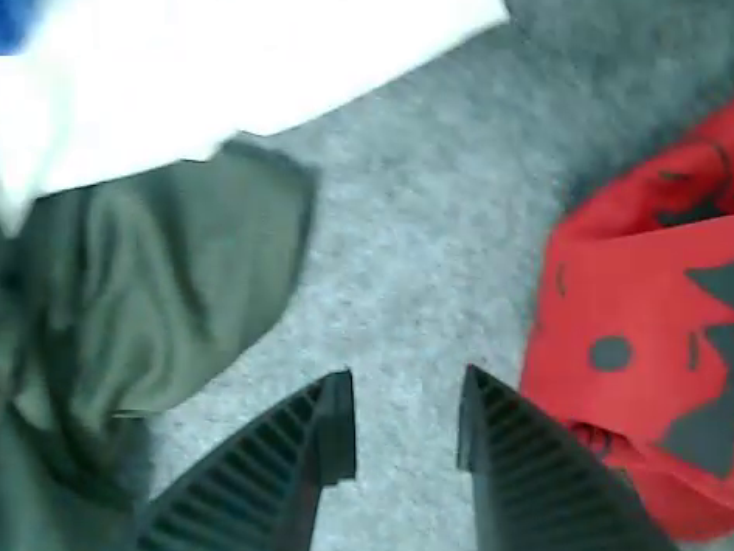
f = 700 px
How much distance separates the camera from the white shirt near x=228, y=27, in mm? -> approximately 189 mm
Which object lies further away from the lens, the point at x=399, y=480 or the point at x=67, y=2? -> the point at x=399, y=480
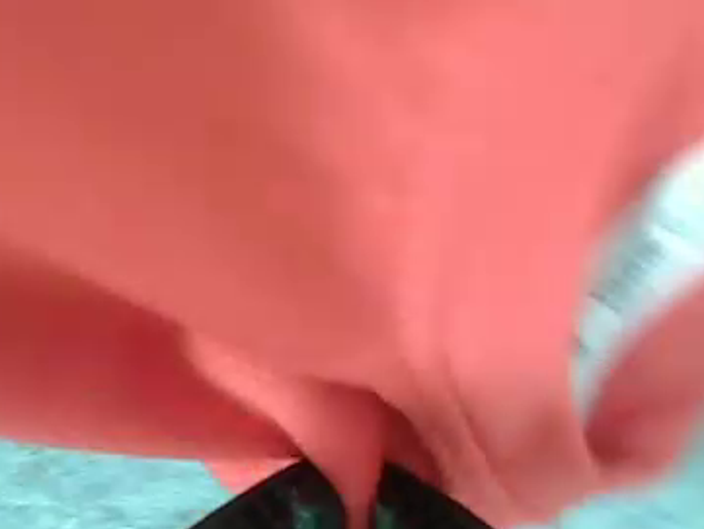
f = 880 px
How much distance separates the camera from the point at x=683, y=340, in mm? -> approximately 121 mm
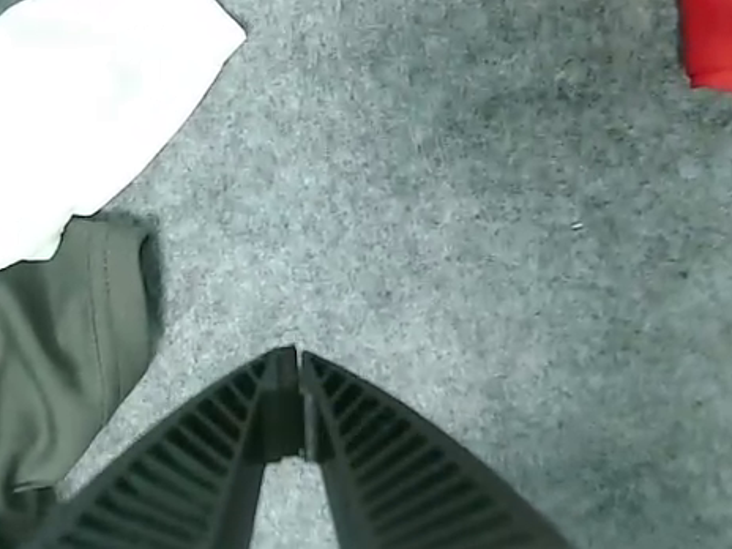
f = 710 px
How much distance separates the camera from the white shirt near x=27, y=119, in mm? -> approximately 215 mm
